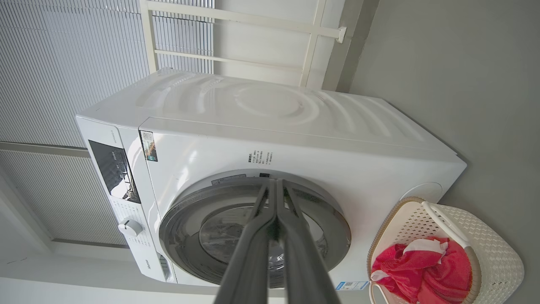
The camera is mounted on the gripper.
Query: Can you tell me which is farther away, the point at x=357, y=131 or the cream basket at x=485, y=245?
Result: point at x=357, y=131
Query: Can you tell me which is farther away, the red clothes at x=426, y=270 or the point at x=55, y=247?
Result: point at x=55, y=247
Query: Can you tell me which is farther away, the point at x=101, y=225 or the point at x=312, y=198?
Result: point at x=101, y=225
